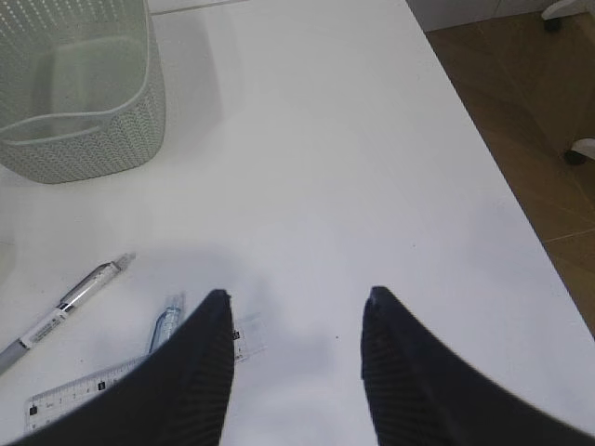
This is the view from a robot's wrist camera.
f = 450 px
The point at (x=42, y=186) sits 41.2 centimeters from the camera.
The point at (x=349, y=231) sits 39.1 centimeters from the camera.
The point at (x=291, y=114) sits 45.3 centimeters from the camera.
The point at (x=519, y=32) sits 150.8 centimeters from the camera.
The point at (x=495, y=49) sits 147.5 centimeters from the camera.
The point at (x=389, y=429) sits 9.4 centimeters from the camera.
